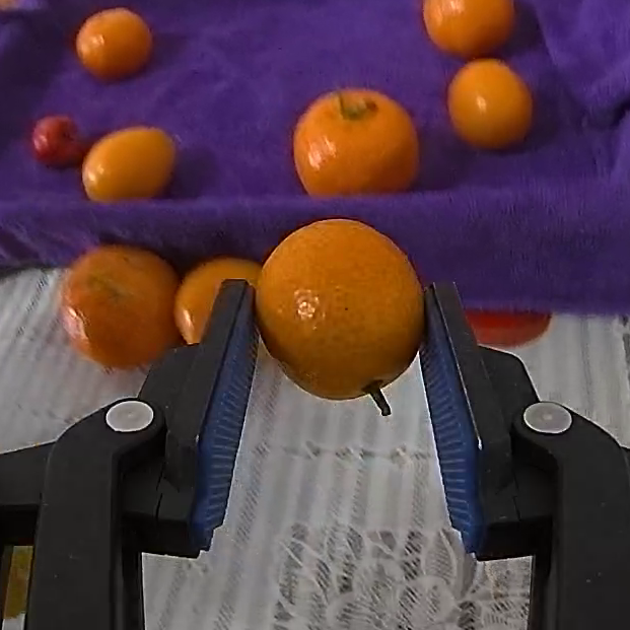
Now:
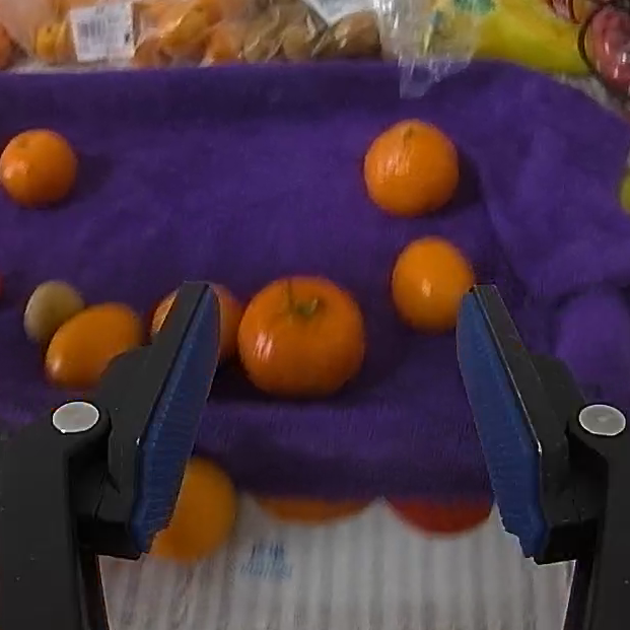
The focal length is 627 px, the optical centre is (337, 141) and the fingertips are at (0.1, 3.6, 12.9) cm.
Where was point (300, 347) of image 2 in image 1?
[351, 145]
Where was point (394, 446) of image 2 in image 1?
[450, 246]
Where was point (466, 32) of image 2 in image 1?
out of view
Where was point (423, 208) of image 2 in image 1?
[481, 45]
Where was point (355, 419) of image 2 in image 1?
[409, 215]
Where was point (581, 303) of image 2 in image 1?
out of view
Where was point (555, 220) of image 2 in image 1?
[609, 41]
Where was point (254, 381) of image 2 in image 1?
[309, 188]
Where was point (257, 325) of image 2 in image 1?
[309, 132]
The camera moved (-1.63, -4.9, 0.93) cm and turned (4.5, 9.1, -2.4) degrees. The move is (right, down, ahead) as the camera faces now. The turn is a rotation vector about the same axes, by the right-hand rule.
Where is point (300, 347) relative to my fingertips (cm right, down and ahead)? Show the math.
Same point in image 1: (351, 145)
Lens distortion: small
Without the rotation = (351, 145) rotated by (-4.5, -9.1, 2.4) degrees = (249, 193)
Shift in y = 193 − 347 = -154 px
Pixels from centre = 193 − 141 = 52 px
Depth = (focal length × move down − pixels from centre × move ahead) ÷ shift = (627 × (-4.9) − 52 × 0.93) ÷ (-154) = (-3072.3 − 48.36) ÷ (-154) = -3120.66 ÷ (-154) = 20.3 cm
Right of the camera ≈ -1.2 cm
Down from the camera ≈ 6.9 cm
From the fingertips = (right, down, depth) − fingertips = (-1.2, 6.9, 20.3) − (0.1, 3.6, 12.9) = (-1.3, 3.3, 7.4) cm
If I closed now, would that point be between the fingertips? no
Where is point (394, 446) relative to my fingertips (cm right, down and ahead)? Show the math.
Same point in image 1: (450, 246)
Lens distortion: too large to triangulate
Depth by eye ≈ 17.1 cm
Right of the camera ≈ 1.7 cm
Down from the camera ≈ 9.1 cm
From the fingertips = (right, down, depth) − fingertips = (1.7, 9.1, 17.1) − (0.1, 3.6, 12.9) = (1.6, 5.5, 4.2) cm
If I closed now, would that point be between the fingertips? no
